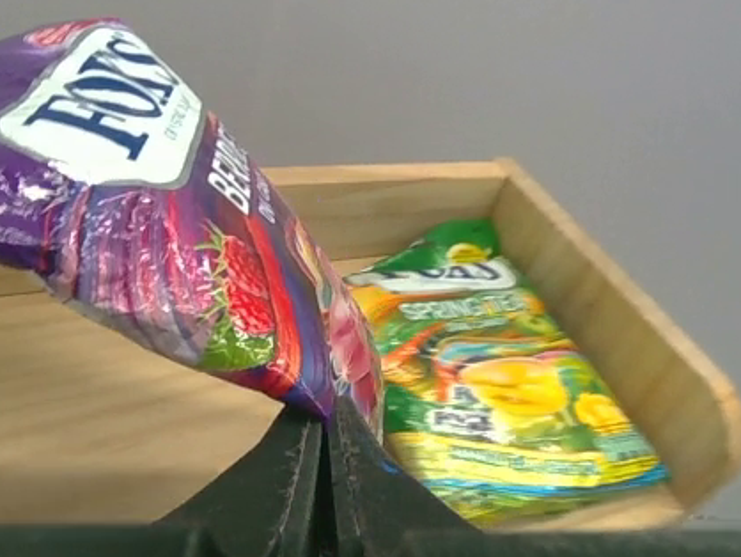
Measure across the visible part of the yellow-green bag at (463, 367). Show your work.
Actual size ≈ 14.0 cm
Endpoints: (387, 260), (566, 511)
Apparent size = sqrt((566 - 387)^2 + (511 - 260)^2) = 308 px
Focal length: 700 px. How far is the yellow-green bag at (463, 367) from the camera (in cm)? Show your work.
Depth = focal length * actual size / apparent size = 700 * 14.0 / 308 = 31.8 cm
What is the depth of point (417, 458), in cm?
25.5
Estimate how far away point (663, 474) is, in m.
0.306
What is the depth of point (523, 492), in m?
0.257
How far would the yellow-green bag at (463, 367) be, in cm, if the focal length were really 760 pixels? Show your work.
Depth = focal length * actual size / apparent size = 760 * 14.0 / 308 = 34.5 cm
